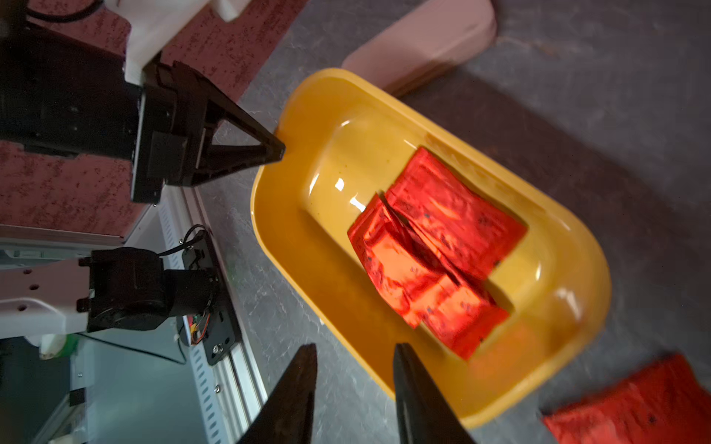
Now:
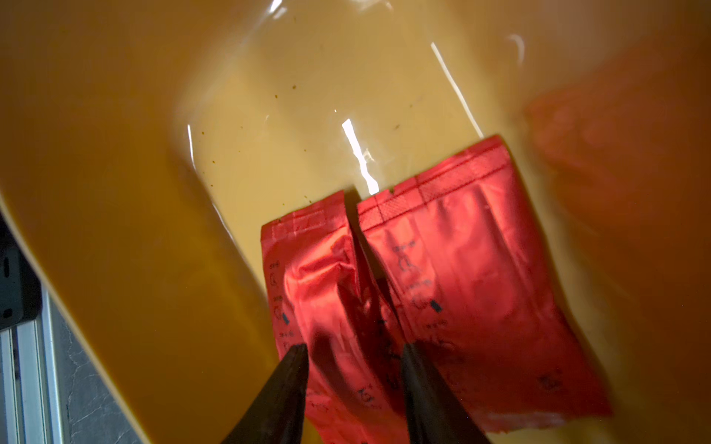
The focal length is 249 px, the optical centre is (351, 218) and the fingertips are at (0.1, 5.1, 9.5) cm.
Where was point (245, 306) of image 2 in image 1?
[340, 269]
